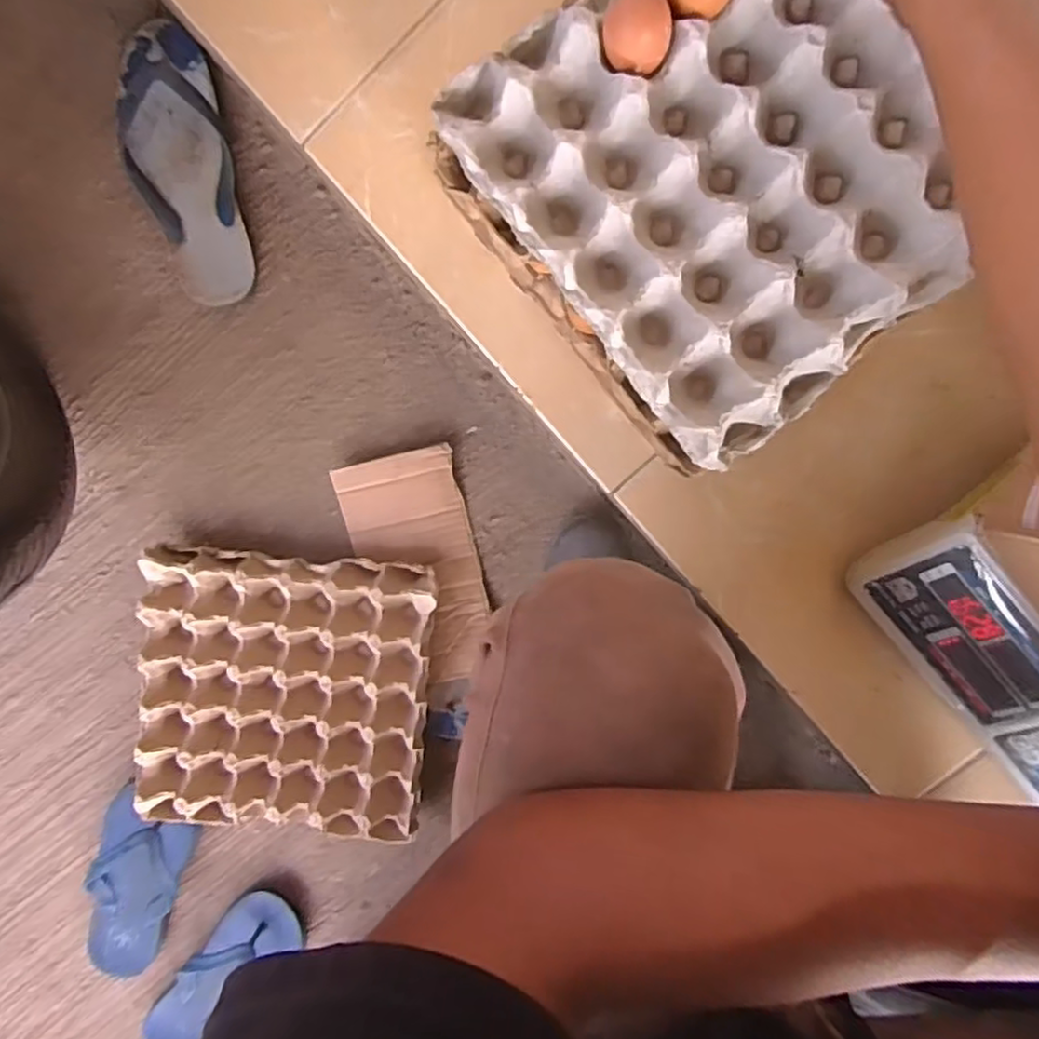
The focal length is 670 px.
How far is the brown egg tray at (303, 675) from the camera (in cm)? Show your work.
Edges: (138, 702), (427, 700)
True size ≈ 31.3 cm
Apparent size = √((427 - 138)² + (702 - 700)²) = 289 px
Depth = focal length · true size / apparent size = 670 · 31.3 / 289 = 72.6 cm
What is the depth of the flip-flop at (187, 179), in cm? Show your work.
Edges: (142, 25), (216, 307)
True size ≈ 29.3 cm
Apparent size = √((216 - 142)² + (307 - 25)²) = 292 px
Depth = focal length · true size / apparent size = 670 · 29.3 / 292 = 67.2 cm
